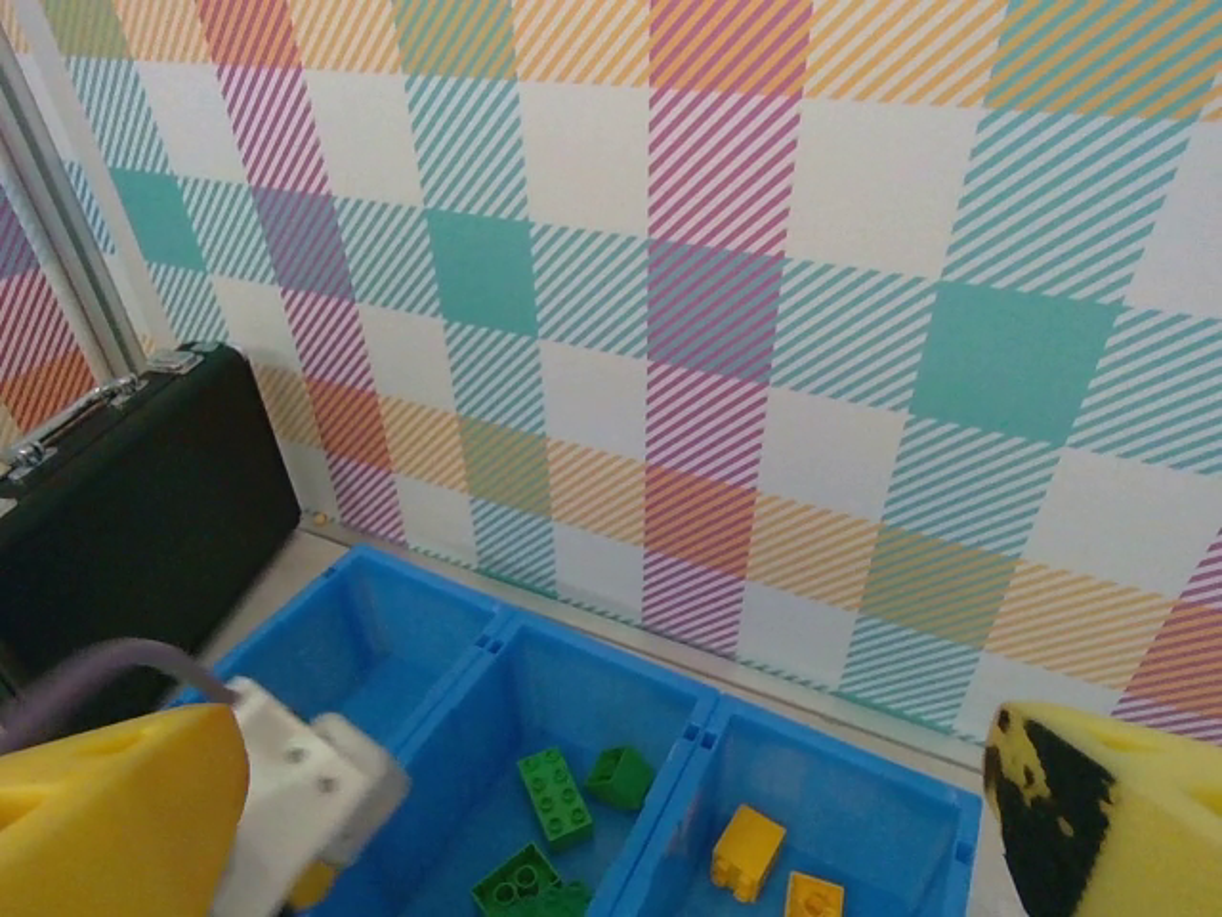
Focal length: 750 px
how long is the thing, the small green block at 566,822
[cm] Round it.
6 cm
